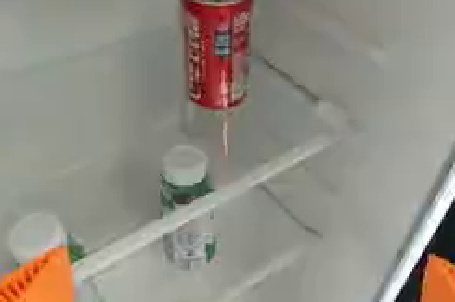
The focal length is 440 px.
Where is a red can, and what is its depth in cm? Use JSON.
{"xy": [216, 0], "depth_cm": 33.4}
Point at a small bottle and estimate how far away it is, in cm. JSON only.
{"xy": [38, 232], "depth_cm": 33.2}
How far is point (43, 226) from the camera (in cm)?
33.6
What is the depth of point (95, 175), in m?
0.560
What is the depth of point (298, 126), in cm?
45.3
